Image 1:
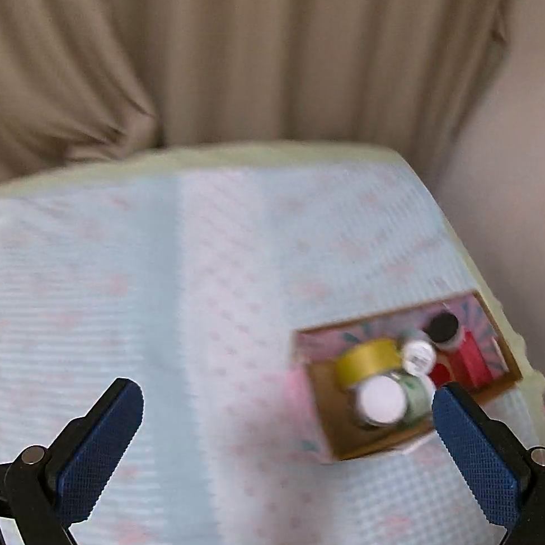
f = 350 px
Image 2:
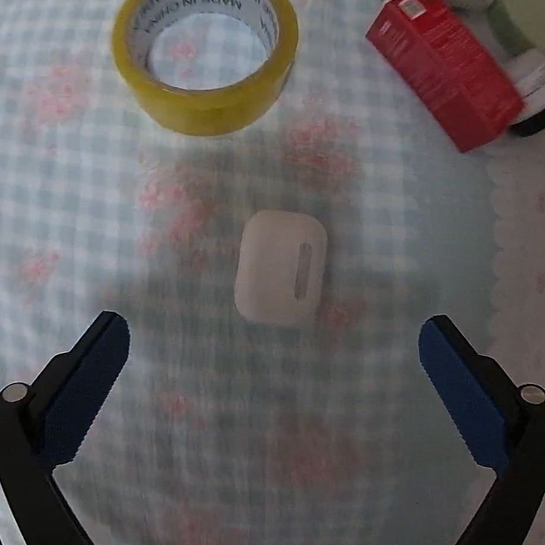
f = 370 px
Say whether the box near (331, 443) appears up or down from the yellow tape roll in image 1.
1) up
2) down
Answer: 2) down
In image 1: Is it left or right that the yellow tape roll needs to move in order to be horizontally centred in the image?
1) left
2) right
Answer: 1) left
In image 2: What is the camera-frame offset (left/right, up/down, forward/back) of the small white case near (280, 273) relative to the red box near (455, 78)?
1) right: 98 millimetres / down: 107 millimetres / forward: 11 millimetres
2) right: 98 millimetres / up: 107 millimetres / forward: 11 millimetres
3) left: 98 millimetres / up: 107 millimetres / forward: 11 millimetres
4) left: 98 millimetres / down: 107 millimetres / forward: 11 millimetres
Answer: 4) left: 98 millimetres / down: 107 millimetres / forward: 11 millimetres
